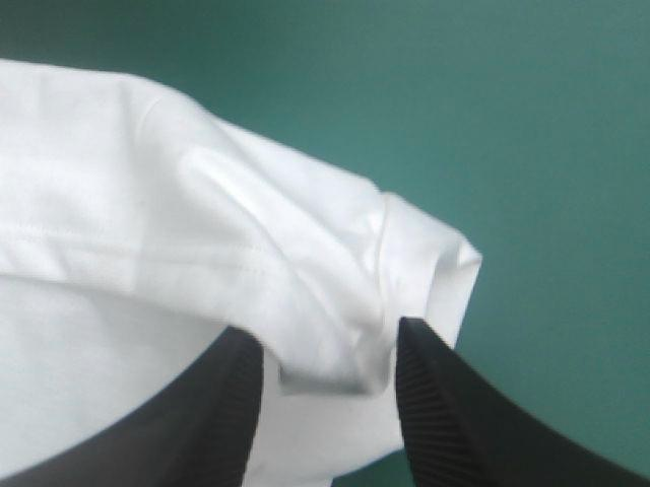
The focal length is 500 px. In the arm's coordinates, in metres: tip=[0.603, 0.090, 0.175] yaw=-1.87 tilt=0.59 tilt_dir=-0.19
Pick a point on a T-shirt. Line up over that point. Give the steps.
T-shirt: at (153, 202)
Where the gripper would land: (334, 347)
Error right in the image ≈ -0.064 m
Error up in the image ≈ 0.048 m
Image right, in the arm's axes = (cos(yaw), sin(yaw)) = (cos(-1.87), sin(-1.87)) = (-0.295, -0.956)
Image up, in the arm's axes = (-sin(yaw), cos(yaw)) = (0.956, -0.295)
Move = error right · image right + error up · image up = -0.064 · (-0.295, -0.956) + 0.048 · (0.956, -0.295) = (0.065, 0.047) m
New position = tip + move = (0.603, 0.090) + (0.065, 0.047) = (0.668, 0.137) m
Distance to move = √(0.065² + 0.047²) = 0.080 m
Lined up already (within 0.02 m)? 0.080 ≥ 0.02, so no
